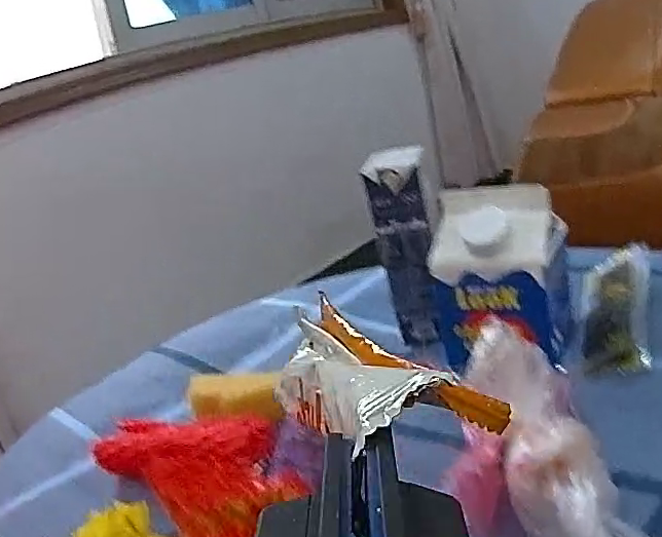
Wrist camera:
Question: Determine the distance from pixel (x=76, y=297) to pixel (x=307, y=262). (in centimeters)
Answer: Around 84.2 cm.

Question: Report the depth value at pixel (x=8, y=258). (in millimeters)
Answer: Around 1363 mm.

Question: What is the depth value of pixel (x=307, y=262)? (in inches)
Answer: Around 83.7 in.

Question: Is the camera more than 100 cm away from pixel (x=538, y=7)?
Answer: Yes.

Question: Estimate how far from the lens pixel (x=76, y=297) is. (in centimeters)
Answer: Around 150.6 cm.

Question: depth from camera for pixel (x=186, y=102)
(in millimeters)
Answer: Around 1719 mm.

